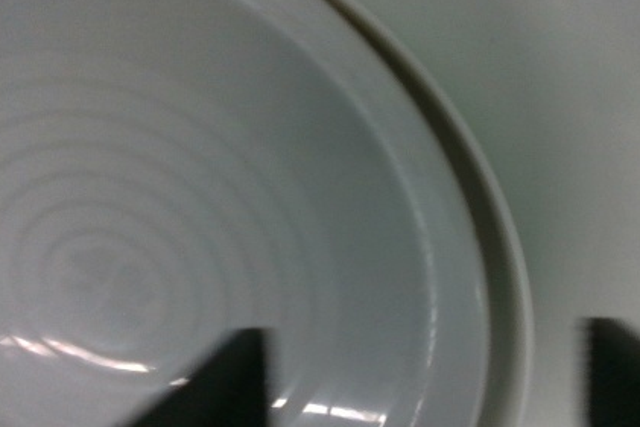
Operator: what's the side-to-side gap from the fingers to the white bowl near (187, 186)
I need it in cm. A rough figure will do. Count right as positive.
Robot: -6
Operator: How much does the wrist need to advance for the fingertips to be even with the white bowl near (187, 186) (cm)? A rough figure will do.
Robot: 6
